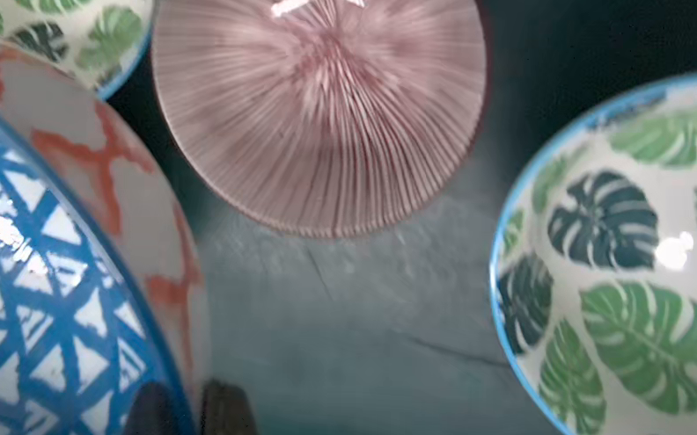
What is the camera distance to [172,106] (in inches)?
8.48

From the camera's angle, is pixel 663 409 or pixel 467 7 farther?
pixel 663 409

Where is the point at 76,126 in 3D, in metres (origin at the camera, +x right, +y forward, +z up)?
(-0.044, 0.089, 0.013)

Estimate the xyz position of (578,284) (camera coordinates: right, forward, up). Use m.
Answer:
(0.078, 0.259, -0.019)

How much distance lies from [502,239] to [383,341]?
100 millimetres

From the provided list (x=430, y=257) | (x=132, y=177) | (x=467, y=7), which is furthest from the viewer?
(x=430, y=257)

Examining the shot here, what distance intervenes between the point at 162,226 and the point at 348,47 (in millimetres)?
161

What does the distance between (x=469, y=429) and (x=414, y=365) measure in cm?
3.2

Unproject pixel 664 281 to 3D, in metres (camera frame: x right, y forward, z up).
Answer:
(0.105, 0.261, -0.017)

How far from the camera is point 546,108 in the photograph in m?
0.252

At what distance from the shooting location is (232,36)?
231mm

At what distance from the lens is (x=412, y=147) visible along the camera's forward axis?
0.227 metres

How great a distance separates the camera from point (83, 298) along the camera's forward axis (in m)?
0.137

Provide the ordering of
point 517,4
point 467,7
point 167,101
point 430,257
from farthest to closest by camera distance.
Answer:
point 430,257, point 517,4, point 167,101, point 467,7

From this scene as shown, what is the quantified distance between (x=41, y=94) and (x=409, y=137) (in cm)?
16.0

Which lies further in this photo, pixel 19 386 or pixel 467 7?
pixel 467 7

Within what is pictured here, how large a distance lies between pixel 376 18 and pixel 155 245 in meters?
0.166

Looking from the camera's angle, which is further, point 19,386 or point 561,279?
point 561,279

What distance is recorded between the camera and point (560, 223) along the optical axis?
25.1 centimetres

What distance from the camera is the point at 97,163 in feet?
0.288

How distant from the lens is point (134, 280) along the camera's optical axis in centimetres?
8.2

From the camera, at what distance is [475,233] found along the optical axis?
27.3 centimetres

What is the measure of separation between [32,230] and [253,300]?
17.3 centimetres
